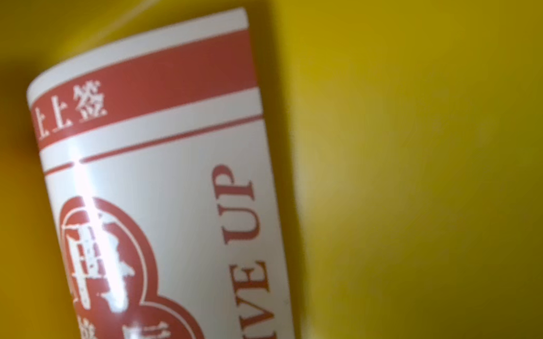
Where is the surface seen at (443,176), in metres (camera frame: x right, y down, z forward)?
(0.032, 0.002, 0.080)

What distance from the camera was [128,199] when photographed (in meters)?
0.078

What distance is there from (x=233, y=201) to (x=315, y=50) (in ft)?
0.118

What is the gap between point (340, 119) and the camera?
0.085 meters

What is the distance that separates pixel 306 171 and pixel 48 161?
6.7 centimetres

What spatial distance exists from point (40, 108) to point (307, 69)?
0.218 ft

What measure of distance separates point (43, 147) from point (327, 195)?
74mm

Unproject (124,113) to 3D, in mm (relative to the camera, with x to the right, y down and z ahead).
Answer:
(-34, -12, 76)

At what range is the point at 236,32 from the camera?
7.9 centimetres

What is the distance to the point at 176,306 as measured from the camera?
82 mm

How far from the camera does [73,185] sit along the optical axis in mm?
79

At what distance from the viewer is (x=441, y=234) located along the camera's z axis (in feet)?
0.276

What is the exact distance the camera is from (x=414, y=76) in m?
0.076

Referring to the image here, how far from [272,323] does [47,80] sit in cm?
8.1

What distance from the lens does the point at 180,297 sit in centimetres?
8.2

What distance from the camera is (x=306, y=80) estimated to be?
0.282 feet

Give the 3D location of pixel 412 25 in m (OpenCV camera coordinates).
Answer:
(0.023, -0.023, 0.073)

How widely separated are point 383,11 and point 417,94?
16 millimetres
